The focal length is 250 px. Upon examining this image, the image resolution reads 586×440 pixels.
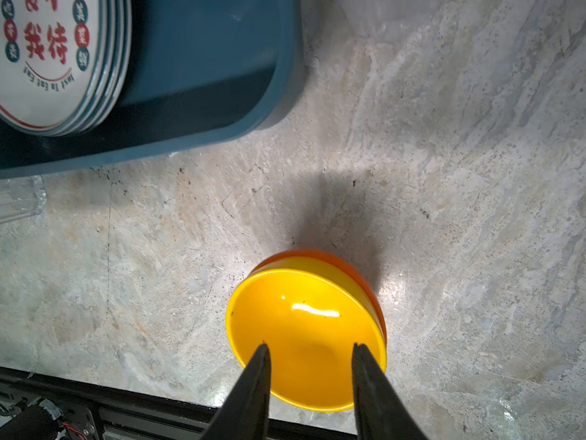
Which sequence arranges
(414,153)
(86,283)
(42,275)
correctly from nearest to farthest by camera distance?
(414,153) < (86,283) < (42,275)

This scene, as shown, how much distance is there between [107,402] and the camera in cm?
38.3

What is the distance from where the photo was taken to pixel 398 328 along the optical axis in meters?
0.21

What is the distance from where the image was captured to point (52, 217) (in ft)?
1.10

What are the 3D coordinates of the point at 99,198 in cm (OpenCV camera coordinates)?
(-22.1, -2.4, 30.1)

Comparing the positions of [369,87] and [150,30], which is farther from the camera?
[150,30]

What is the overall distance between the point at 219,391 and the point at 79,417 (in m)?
0.26

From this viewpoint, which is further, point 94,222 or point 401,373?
point 94,222

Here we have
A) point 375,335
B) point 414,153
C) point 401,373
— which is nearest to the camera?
point 375,335

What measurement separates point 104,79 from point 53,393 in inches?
18.83

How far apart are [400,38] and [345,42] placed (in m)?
0.04

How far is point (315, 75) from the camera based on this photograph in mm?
192

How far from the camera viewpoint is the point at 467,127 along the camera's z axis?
166 mm

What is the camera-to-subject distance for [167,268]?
29.0cm

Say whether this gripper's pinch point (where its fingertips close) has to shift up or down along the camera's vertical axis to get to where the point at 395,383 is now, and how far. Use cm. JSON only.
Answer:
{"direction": "down", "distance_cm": 9.4}

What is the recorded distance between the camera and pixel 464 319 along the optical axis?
7.64 inches

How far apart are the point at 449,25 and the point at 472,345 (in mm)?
228

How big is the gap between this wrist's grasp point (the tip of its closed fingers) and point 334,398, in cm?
11.1

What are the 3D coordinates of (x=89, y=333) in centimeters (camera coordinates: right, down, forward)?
(-27.9, 14.7, 36.5)

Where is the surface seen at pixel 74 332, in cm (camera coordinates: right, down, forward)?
(-30.7, 14.9, 37.6)

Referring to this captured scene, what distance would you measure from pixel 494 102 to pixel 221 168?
221mm

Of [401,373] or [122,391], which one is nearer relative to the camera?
[401,373]

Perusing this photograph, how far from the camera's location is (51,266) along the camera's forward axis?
0.36 meters

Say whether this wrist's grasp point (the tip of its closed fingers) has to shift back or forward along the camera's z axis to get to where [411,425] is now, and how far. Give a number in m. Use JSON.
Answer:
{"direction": "back", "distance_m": 0.032}

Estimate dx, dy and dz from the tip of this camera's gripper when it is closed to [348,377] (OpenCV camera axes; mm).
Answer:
(35, 59, 86)

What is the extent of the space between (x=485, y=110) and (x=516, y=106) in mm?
18

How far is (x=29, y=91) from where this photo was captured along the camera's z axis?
253 mm
